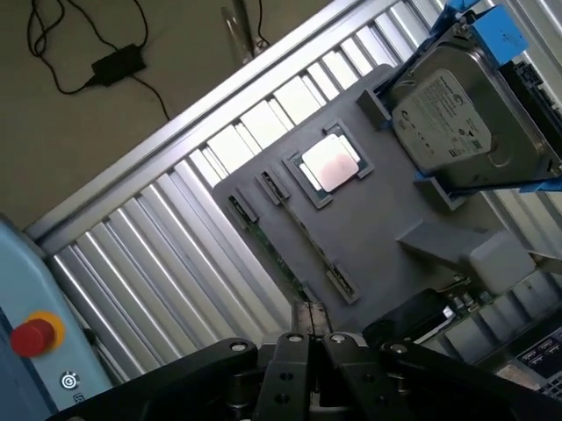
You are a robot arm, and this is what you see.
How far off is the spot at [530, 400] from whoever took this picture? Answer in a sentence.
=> Its depth is about 8 cm.
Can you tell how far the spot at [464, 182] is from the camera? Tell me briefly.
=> Around 27 cm.
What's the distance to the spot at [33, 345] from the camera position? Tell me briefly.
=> 28 cm or so.
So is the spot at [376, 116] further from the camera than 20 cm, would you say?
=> Yes
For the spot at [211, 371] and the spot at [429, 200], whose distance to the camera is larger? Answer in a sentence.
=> The spot at [429, 200] is the farther one.
